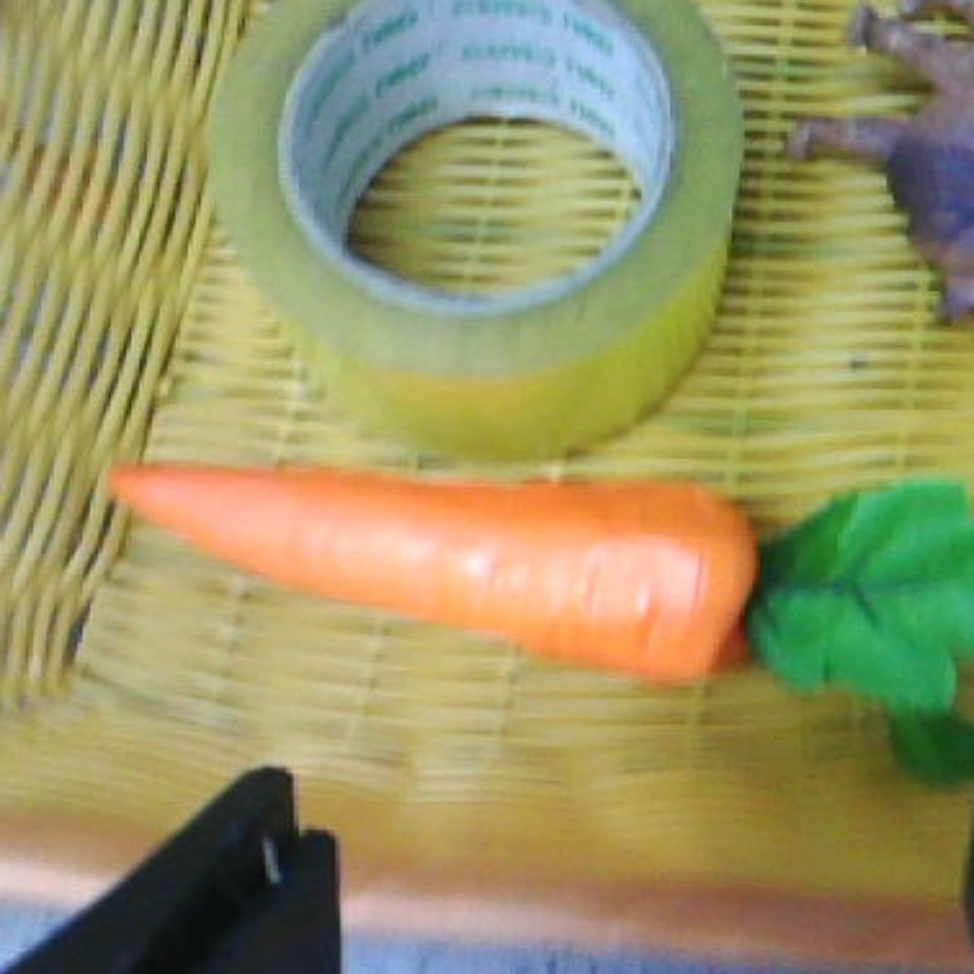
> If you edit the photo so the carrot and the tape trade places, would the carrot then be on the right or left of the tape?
Left
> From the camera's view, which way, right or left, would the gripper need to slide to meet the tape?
Left
